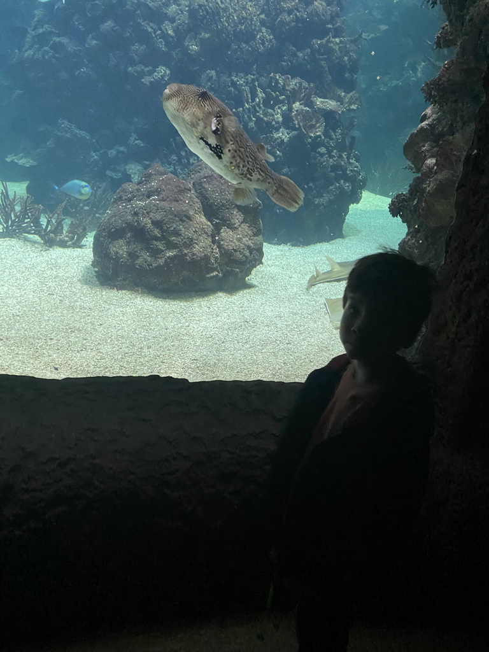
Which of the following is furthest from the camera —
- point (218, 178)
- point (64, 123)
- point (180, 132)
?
point (64, 123)

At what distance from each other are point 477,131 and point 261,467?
5.49 feet

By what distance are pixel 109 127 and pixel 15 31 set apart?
6.79 metres

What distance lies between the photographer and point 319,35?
13766 millimetres

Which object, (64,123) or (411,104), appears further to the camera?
(411,104)

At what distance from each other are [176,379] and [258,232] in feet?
21.5

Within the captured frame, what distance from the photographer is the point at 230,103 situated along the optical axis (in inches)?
516

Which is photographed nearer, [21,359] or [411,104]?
[21,359]

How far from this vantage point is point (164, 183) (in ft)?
26.2

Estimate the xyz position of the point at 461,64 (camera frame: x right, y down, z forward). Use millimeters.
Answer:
(1770, -2134, 3184)

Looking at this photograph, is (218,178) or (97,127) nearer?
(218,178)

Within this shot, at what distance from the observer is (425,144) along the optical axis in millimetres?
3936

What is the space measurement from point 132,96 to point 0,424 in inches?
616

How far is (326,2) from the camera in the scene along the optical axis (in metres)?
13.8

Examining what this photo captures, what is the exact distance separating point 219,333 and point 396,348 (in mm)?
4055

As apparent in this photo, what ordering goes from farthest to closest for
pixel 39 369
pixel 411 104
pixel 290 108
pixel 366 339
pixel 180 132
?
pixel 411 104
pixel 290 108
pixel 39 369
pixel 180 132
pixel 366 339

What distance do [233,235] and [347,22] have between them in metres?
19.7

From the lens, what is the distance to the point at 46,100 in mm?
15297

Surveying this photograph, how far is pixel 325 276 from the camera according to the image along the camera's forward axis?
23.1 ft

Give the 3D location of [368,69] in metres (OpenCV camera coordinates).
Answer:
(6.17, -12.78, 19.44)

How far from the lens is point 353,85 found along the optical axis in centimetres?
1424

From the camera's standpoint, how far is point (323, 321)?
19.9 ft

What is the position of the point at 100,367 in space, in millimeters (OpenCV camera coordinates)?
(-1555, 445, 4223)
